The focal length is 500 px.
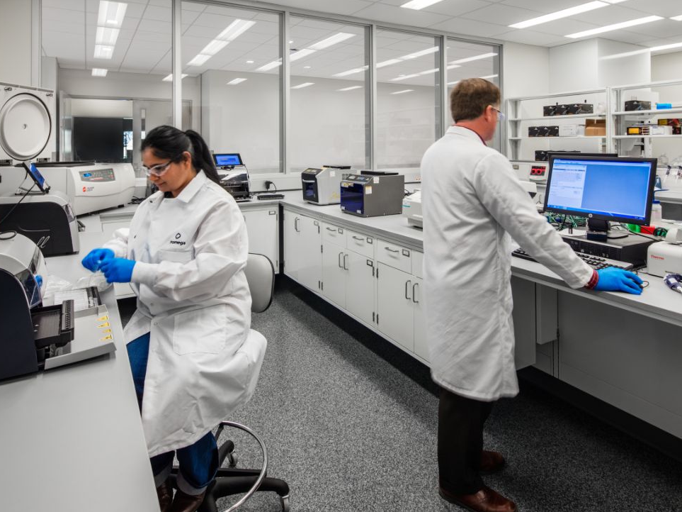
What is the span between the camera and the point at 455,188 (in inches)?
59.4

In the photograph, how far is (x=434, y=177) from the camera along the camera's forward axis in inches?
62.6

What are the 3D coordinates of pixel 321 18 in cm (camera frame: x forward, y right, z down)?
(485, -19, -226)

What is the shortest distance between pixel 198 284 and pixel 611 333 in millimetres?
1557

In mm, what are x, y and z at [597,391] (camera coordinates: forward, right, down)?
(2019, 1027, 542)

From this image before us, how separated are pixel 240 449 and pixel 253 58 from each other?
13.5ft

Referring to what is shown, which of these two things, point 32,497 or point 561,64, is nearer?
point 32,497

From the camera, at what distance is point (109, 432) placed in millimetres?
775

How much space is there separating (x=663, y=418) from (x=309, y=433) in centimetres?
131

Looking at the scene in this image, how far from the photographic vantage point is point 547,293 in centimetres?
212

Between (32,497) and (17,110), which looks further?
(17,110)

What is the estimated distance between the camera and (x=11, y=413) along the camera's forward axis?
829 millimetres

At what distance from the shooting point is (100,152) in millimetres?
4230

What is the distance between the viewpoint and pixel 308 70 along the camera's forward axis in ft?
16.9

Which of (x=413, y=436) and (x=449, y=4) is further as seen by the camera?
(x=449, y=4)

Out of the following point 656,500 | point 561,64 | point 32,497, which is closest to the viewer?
point 32,497

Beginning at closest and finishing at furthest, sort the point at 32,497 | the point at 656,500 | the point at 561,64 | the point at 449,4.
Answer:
the point at 32,497, the point at 656,500, the point at 449,4, the point at 561,64

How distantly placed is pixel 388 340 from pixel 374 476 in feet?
3.42

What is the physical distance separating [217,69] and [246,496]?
4304 millimetres

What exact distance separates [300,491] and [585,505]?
0.92 m

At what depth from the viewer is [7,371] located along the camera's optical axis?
0.93 metres

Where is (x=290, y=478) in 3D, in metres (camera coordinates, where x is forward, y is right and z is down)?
(1.75, -0.18, 0.79)

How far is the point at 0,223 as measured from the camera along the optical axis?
190 cm
